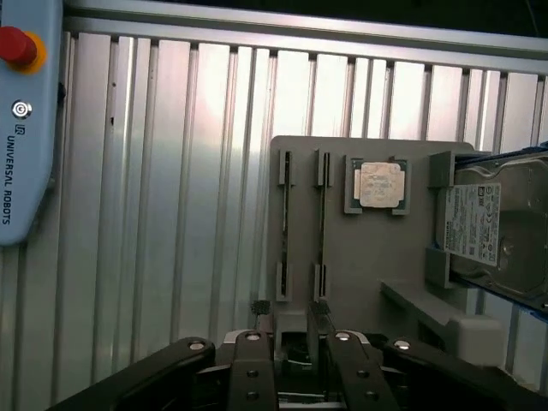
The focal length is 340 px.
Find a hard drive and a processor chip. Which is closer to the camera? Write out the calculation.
Hard drive: pixel (497, 232), depth ≈ 24.6 cm
Processor chip: pixel (378, 183), depth ≈ 32.6 cm
Compare the depths: 24.6 < 32.6
Answer: hard drive
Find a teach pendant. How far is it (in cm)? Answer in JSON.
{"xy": [26, 120], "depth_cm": 29.7}
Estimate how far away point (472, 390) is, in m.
0.079
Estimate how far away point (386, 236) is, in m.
0.340
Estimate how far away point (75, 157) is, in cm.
33.8
